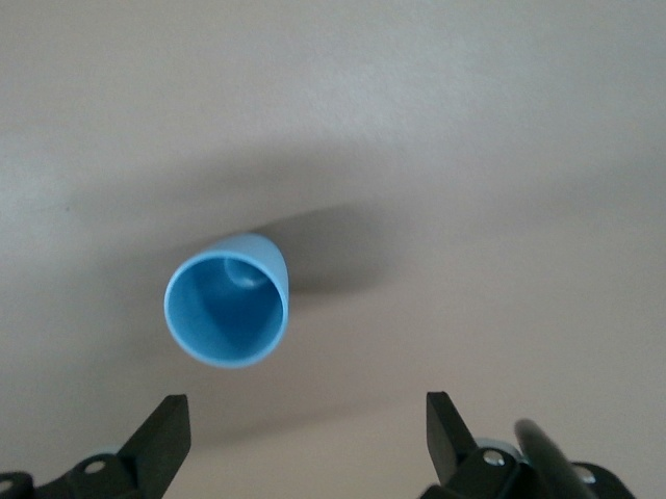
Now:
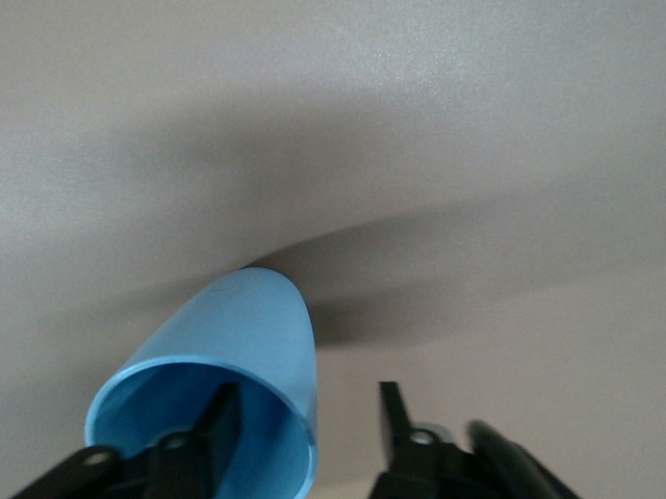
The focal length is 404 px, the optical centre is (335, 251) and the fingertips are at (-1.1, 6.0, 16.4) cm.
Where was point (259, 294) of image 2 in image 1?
[261, 241]
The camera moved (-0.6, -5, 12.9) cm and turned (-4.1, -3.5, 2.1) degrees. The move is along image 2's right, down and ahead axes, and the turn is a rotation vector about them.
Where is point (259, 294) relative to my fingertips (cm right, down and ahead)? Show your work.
Same point in image 1: (261, 241)
Lens distortion: small
Without the rotation = (261, 241) rotated by (4.1, 3.5, -2.1) degrees = (285, 214)
Parallax in y = 214 - 294 = -80 px
Pixels from centre = 214 - 251 = -37 px
Depth = (focal length · move down - pixels from centre · move ahead) / parallax = (404 · (-5) - (-37) · 12.9) / (-80) = (-2020 - (-477.3)) / (-80) = -1542.7 / (-80) = 19.3 cm
Right of the camera = (x - centre x) · depth / focal length = (259 - 335) · 19.3 / 404 = -3.6 cm
Down from the camera = (y - centre y) · depth / focal length = (294 - 251) · 19.3 / 404 = 2.1 cm
Offset = (right, down, depth) - fingertips = (-3.6, 2.1, 19.3) - (-1.1, 6.0, 16.4) = (-2.5, -3.9, 2.9) cm
Would closing now pinch that exact spot? no
